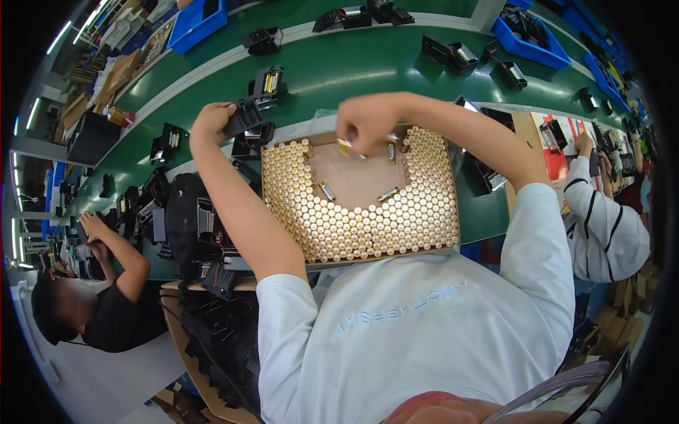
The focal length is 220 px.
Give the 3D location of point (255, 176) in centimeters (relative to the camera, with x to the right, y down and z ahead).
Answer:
(-18.2, -9.1, 46.4)

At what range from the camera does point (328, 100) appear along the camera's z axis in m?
0.500

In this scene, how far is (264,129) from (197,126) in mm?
176

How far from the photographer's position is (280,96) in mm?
465

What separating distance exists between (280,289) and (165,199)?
1.641 feet

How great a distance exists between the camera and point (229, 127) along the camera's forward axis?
390 millimetres

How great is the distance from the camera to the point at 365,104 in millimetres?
293

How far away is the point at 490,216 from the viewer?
40.9 centimetres

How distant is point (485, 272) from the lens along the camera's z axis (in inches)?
9.74

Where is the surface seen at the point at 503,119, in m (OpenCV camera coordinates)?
(0.419, -0.243, 0.377)

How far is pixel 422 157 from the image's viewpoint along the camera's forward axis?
387 mm

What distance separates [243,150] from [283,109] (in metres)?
0.157

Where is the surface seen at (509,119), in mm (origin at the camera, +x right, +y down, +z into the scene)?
(438, -245, 373)

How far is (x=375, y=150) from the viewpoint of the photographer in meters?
0.451

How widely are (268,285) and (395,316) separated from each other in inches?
6.83

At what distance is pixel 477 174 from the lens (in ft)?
1.281
